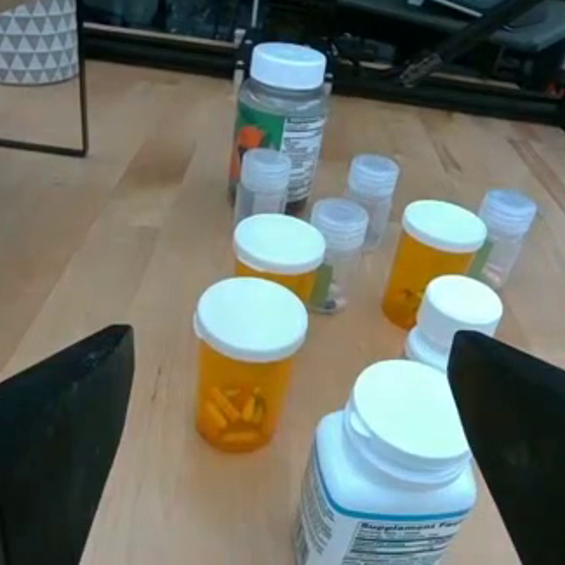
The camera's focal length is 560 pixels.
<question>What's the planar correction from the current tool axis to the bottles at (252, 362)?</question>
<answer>left by 0.3 inches / down by 2.4 inches</answer>
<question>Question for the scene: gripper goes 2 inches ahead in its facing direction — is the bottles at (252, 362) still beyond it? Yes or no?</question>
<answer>yes</answer>
